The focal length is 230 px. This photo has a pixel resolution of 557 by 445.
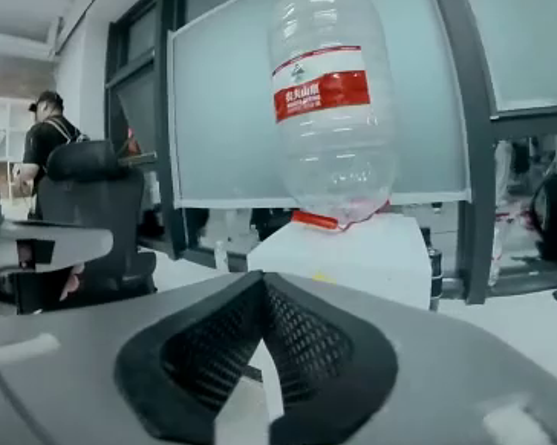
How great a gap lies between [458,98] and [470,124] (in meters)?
0.120

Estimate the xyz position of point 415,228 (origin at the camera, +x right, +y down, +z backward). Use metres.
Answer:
(0.271, 0.022, -0.435)

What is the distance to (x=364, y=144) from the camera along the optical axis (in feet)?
1.069

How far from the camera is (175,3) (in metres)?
1.095

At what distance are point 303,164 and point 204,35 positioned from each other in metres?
1.323

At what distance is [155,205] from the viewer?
63.85 inches

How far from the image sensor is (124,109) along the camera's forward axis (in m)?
1.583

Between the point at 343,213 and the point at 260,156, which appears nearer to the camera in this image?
the point at 343,213

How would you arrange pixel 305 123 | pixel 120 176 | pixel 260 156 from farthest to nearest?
1. pixel 260 156
2. pixel 120 176
3. pixel 305 123

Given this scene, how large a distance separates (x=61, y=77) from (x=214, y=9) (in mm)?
2070

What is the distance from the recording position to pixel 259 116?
1054mm

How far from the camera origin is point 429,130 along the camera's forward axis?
29.85 inches

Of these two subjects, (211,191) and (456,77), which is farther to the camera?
(211,191)

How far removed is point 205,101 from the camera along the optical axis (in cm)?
117.7

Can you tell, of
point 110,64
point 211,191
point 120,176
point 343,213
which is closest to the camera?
point 343,213

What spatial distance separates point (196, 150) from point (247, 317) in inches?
54.51

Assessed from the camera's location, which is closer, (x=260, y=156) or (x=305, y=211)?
(x=305, y=211)

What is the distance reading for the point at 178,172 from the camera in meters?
1.420

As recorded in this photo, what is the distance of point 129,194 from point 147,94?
1.032 meters

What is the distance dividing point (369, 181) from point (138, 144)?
1.828m

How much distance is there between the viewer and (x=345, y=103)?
0.993 feet

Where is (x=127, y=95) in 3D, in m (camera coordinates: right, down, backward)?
(-1.295, -1.016, -1.519)

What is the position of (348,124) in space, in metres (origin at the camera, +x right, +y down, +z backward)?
(0.107, -0.142, -0.316)
